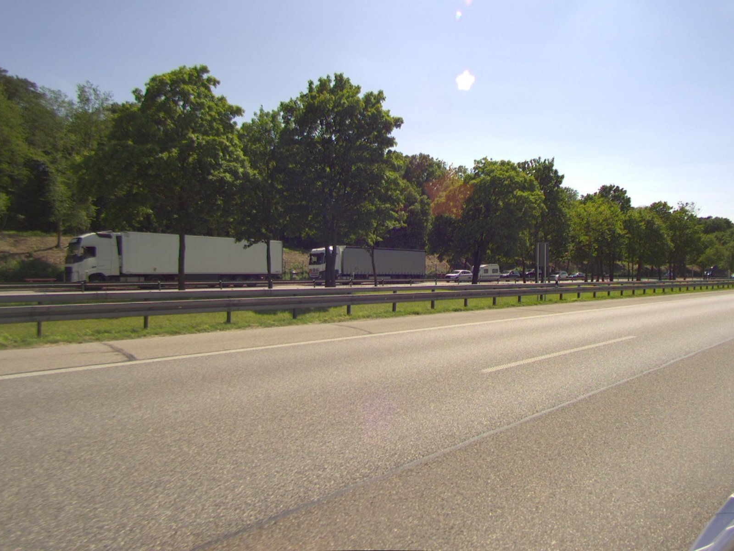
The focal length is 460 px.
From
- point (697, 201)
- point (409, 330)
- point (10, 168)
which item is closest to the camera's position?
point (409, 330)

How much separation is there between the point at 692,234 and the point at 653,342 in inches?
2974

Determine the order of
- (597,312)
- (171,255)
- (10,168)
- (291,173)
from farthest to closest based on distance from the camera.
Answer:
(10,168), (171,255), (291,173), (597,312)

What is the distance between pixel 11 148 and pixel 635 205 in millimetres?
70385

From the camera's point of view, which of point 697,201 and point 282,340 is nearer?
point 282,340

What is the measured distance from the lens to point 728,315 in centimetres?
1529

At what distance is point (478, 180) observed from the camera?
34.3 m

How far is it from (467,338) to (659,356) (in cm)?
362

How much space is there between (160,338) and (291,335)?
2.70 meters

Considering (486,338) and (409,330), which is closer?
(486,338)

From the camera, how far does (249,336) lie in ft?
33.4

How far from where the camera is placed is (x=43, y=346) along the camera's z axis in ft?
28.7

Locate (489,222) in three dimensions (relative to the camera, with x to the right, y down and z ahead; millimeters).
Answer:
(9234, -3815, 33960)

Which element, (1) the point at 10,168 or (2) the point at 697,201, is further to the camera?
(2) the point at 697,201

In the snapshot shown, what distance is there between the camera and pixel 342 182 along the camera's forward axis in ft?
79.6

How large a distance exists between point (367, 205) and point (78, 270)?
19.6 meters

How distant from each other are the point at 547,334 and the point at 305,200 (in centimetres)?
1579

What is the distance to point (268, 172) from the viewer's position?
23876mm

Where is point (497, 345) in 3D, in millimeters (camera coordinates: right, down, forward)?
(2614, 1336, 9020)

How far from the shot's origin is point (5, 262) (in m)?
38.6

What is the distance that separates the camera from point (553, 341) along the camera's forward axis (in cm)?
945

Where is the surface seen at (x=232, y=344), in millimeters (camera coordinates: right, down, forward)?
(-2653, 1299, 9081)

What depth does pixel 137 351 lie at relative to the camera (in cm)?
831
